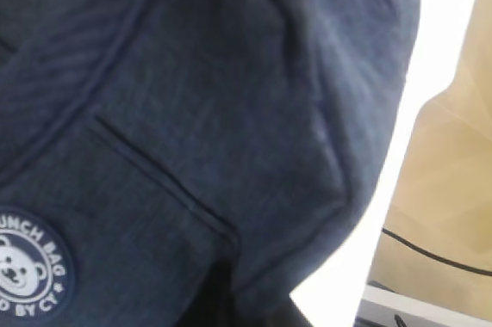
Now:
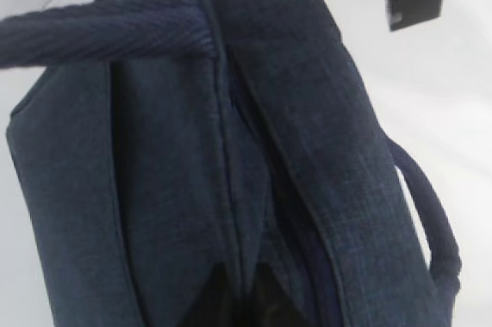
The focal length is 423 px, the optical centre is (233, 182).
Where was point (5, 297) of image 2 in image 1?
out of view
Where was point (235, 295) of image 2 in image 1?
on the gripper
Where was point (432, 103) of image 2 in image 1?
out of view
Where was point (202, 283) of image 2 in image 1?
moved
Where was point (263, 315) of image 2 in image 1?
on the gripper
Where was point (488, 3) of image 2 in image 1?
out of view
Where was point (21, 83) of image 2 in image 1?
out of view
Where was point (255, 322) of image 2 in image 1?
on the gripper
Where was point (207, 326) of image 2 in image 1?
on the gripper
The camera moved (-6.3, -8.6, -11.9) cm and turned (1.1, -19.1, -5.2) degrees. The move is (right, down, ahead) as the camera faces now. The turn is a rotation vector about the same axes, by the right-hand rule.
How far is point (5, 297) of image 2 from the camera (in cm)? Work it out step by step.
In image 1: out of view, so can't triangulate
Depth ≈ 37.8 cm
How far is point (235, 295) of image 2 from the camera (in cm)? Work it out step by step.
In image 1: it moves with the camera, so can't triangulate
Depth ≈ 10.0 cm
